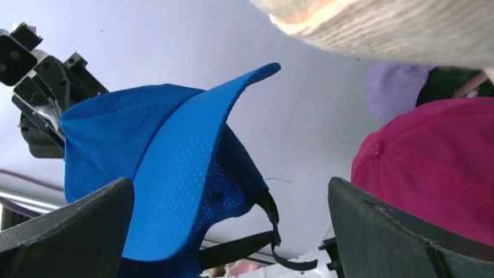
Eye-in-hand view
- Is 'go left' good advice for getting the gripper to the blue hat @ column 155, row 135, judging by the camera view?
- yes
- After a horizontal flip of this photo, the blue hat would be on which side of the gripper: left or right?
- right
